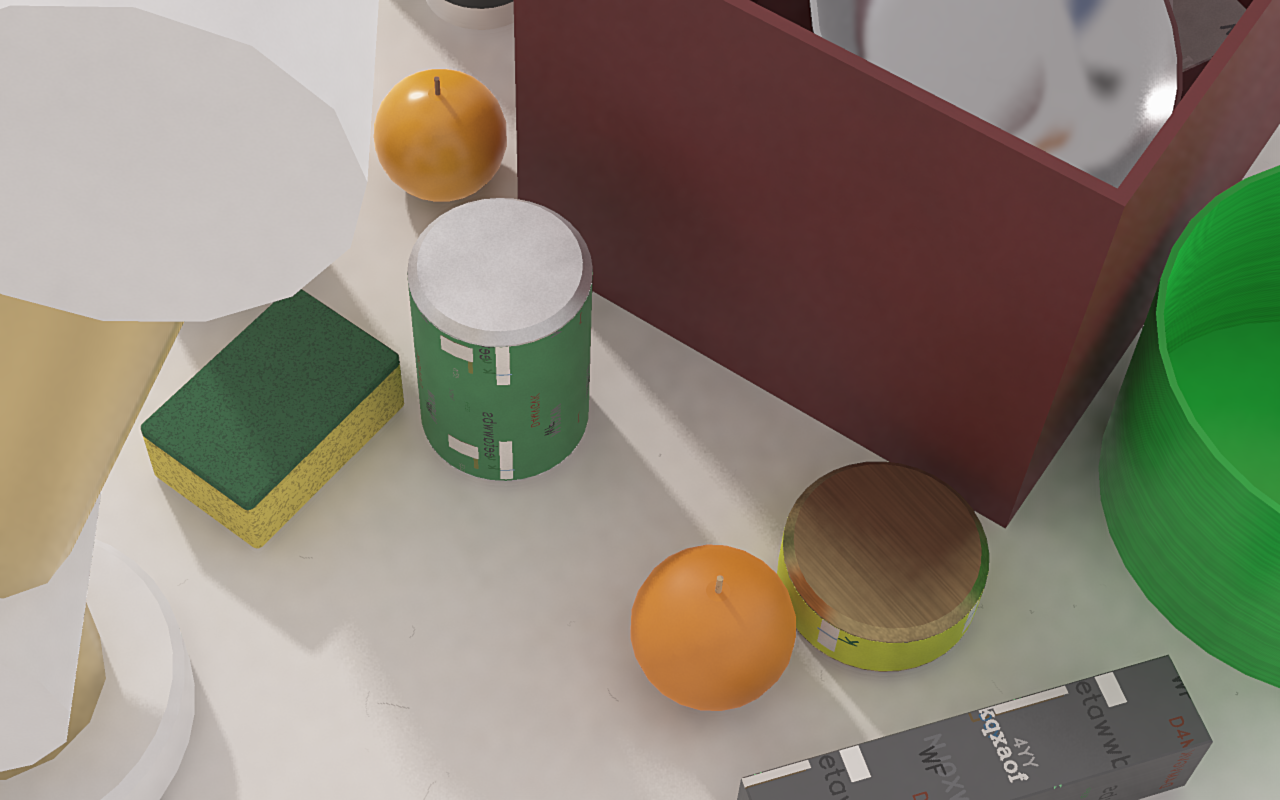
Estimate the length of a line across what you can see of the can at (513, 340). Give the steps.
Physical size ≈ 7.1 cm
Edge pixels: (414, 340), (590, 340)
Size in pixels = 590 − 414 = 176 px
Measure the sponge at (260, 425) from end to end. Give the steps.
Physical size ≈ 10.2 cm
Edge pixels: (187, 499), (359, 328)
Size in pixels = √((359 − 187)² + (499 − 328)²) = 243 px
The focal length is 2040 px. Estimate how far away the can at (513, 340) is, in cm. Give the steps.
Depth = focal length × physical size ÷ size in pixels = 2040 × 7.1 ÷ 176 = 82.3 cm
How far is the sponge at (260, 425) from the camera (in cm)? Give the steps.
Depth = focal length × physical size ÷ size in pixels = 2040 × 10.2 ÷ 243 = 85.6 cm
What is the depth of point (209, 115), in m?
0.432
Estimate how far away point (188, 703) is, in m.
0.801
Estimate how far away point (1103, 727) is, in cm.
78.1
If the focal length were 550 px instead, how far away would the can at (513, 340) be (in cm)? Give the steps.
Depth = focal length × physical size ÷ size in pixels = 550 × 7.1 ÷ 176 = 22.2 cm
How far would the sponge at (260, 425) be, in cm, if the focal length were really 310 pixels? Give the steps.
Depth = focal length × physical size ÷ size in pixels = 310 × 10.2 ÷ 243 = 13.0 cm
